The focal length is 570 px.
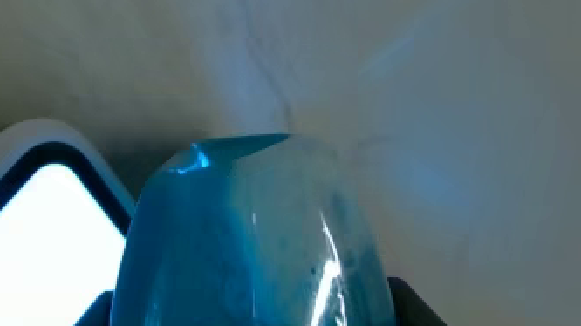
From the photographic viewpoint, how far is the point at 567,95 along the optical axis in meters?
0.196

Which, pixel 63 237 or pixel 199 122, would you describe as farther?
pixel 199 122

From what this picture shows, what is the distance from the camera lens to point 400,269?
0.245 metres

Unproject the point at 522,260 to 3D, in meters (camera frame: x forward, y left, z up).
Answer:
(0.239, -0.093, -0.039)

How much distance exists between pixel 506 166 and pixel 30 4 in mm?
178

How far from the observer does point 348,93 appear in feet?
0.650

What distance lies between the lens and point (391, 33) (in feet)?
0.608

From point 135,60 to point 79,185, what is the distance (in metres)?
0.053

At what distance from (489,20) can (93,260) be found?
14.3cm

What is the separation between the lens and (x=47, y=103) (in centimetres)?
20.4

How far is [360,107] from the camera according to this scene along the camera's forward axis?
0.660 feet

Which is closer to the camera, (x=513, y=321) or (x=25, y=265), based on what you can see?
(x=25, y=265)

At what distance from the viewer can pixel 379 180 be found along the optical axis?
0.219 meters

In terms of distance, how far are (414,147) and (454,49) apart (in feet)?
0.130

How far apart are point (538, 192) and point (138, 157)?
0.151m

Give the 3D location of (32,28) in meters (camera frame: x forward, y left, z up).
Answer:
(0.187, 0.090, 0.047)

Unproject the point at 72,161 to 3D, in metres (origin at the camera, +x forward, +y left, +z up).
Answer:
(0.160, 0.063, 0.000)

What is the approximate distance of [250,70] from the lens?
0.637 feet

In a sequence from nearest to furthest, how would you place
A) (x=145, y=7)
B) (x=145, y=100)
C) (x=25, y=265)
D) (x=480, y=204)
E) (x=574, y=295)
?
(x=25, y=265) < (x=145, y=7) < (x=145, y=100) < (x=480, y=204) < (x=574, y=295)

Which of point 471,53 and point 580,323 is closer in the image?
point 471,53

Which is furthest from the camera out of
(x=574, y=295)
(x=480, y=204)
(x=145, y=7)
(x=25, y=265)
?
(x=574, y=295)

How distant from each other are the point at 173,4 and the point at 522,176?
5.51 inches

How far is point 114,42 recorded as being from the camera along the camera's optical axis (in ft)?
0.621
